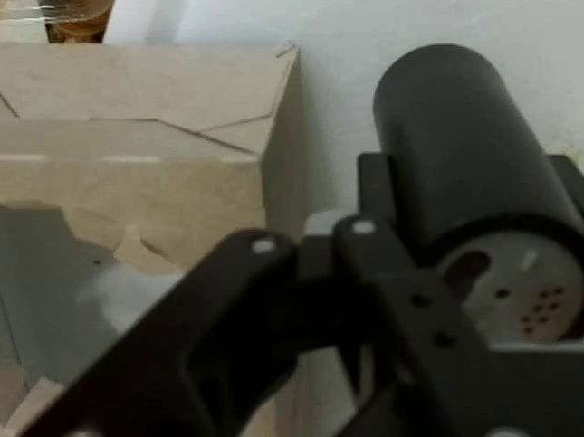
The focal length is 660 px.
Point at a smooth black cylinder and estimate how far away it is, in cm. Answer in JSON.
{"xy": [477, 185], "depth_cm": 13.4}
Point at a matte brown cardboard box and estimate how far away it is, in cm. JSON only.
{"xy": [123, 145], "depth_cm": 14.9}
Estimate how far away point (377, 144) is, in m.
0.227
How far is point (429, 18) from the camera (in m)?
0.207
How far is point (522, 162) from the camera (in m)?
0.142
